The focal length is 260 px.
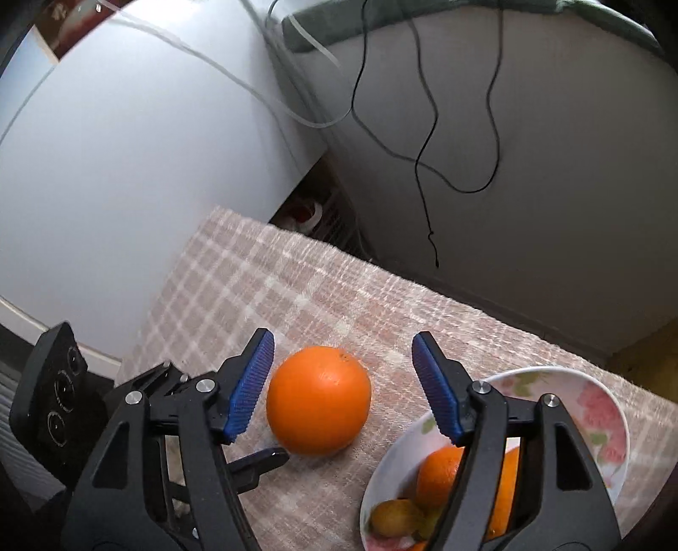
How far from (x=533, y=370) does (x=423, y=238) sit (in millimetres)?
572

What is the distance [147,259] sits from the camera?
0.336 metres

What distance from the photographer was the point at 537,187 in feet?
1.038

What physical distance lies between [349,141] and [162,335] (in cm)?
48.7

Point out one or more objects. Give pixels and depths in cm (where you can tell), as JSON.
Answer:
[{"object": "orange", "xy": [318, 398], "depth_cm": 11.9}, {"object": "plate", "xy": [601, 407]}]

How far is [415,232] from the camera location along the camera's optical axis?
65.4cm

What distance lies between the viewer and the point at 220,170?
0.393m

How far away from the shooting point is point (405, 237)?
0.704 metres

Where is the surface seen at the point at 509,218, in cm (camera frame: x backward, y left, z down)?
(-41.2, -31.8, -9.3)

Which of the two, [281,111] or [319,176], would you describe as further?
[319,176]

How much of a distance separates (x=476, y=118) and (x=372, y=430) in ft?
1.258

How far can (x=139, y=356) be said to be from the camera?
0.293 metres

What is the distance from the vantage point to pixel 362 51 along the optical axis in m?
0.280

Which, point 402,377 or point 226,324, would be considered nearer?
point 402,377

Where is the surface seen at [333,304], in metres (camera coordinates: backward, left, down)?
(-0.219, 0.006, 0.032)

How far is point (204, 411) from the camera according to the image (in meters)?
0.061

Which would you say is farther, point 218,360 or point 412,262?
point 412,262

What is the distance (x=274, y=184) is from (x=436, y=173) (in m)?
0.311
